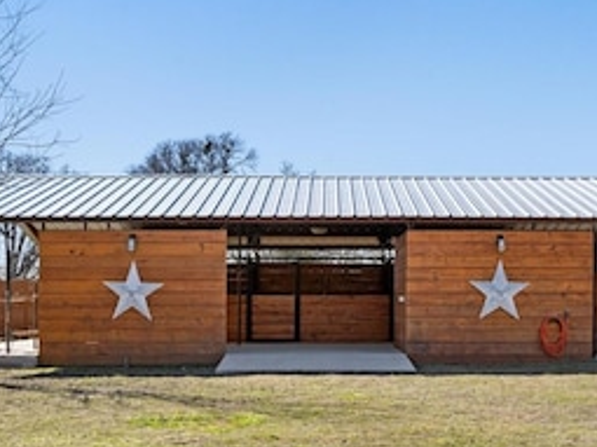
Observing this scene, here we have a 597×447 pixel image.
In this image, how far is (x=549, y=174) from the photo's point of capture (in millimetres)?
17831

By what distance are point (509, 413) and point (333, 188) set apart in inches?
354

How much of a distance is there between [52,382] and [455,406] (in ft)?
18.0

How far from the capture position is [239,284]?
60.0 feet

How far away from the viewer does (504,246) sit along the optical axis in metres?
13.8

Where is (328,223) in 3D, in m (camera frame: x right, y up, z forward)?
(0.55, -0.02, 14.96)

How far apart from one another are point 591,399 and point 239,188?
9.09 meters

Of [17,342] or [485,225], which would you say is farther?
[17,342]

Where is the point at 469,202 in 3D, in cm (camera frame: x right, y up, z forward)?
(299, 36, 1506)

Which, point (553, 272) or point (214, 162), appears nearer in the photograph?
point (553, 272)

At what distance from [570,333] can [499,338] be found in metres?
1.15

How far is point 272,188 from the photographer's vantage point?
54.6ft

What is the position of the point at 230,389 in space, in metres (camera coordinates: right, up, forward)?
(-0.79, -1.98, 10.36)

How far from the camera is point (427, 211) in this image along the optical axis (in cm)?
1429

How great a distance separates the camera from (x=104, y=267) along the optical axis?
14.1 meters

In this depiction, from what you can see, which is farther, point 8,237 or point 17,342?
point 17,342

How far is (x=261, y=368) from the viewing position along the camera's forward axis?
12.7m

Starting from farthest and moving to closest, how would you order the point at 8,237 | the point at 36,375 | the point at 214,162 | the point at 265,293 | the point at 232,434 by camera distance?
the point at 214,162 > the point at 265,293 > the point at 8,237 > the point at 36,375 > the point at 232,434

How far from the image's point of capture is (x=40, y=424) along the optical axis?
7.84 meters

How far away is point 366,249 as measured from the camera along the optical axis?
19003 millimetres

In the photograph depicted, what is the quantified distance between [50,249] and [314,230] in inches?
203

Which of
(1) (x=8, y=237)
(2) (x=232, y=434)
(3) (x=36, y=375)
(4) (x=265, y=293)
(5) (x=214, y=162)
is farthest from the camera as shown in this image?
(5) (x=214, y=162)

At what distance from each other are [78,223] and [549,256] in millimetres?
7697
